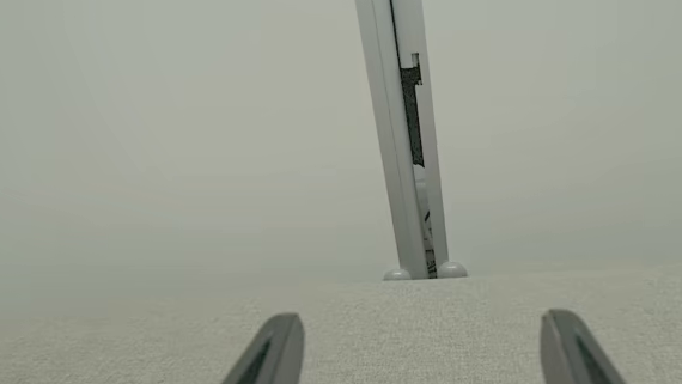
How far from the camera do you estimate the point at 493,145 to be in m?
0.699

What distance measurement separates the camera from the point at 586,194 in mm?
689

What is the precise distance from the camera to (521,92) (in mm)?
672

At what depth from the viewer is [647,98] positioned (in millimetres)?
638

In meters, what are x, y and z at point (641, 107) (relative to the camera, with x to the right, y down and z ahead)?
(0.337, -0.097, 0.643)

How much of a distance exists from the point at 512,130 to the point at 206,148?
0.374 meters

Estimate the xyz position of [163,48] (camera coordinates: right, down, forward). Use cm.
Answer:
(-20.1, -16.2, 73.9)

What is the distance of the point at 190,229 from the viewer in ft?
2.660

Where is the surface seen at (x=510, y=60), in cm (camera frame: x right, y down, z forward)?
(18.9, -14.6, 66.4)

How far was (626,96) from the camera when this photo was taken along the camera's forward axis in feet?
2.111

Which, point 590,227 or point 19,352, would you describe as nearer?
point 19,352

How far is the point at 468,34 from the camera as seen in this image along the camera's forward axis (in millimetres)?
667

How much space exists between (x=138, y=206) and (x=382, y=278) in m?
0.333

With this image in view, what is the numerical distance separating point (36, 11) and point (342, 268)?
1.524ft

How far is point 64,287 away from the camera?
88.6cm

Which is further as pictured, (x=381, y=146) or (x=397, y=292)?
(x=381, y=146)

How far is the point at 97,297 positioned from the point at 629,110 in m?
0.753

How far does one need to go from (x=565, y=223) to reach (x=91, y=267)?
2.123 feet

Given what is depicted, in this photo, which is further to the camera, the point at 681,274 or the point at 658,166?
the point at 658,166

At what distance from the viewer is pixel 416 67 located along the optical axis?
2.278 feet

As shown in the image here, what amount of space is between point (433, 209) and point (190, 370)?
435mm
